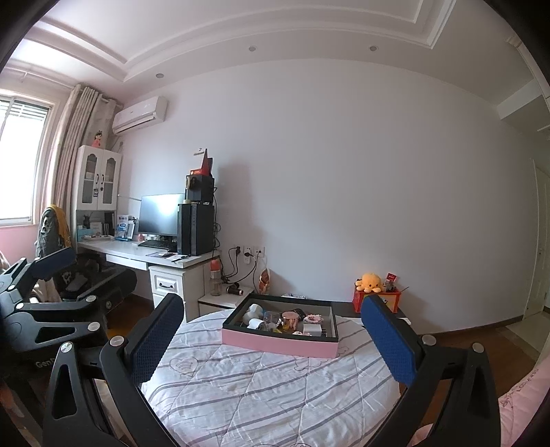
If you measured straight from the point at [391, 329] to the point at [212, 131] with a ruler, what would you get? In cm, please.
198
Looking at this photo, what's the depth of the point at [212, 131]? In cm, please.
170
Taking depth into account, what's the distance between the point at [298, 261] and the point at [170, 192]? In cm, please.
131
